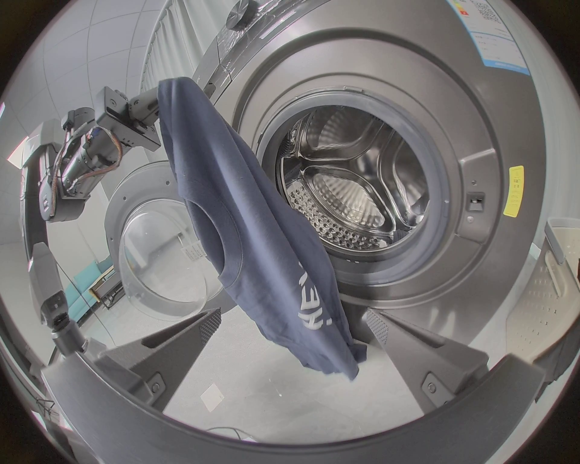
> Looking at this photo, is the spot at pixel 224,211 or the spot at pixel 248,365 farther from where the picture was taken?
spot at pixel 248,365
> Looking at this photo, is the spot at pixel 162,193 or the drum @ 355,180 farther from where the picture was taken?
drum @ 355,180
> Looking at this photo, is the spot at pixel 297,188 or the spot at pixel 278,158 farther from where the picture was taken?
spot at pixel 297,188
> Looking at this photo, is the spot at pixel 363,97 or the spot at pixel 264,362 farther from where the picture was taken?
spot at pixel 264,362
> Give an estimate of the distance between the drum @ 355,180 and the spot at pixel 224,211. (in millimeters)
428
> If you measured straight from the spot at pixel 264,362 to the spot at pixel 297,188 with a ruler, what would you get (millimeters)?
652
